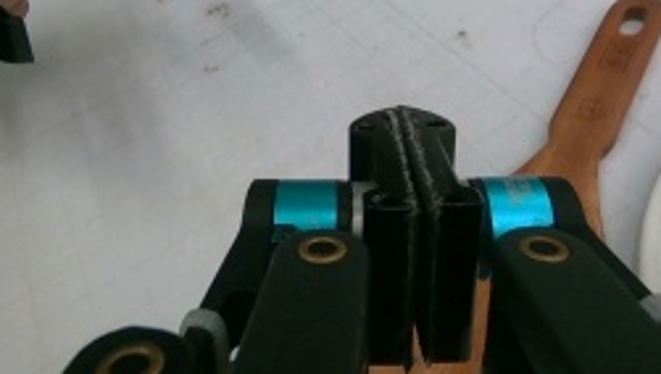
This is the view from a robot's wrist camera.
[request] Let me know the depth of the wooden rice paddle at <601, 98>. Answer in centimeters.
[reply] 22.3
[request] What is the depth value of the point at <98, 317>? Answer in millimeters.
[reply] 237
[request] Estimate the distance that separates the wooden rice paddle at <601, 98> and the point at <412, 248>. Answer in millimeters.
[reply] 180
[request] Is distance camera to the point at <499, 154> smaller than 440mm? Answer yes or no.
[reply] yes
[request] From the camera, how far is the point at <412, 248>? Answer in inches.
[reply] 3.0
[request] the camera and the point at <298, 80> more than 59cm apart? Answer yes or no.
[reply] no
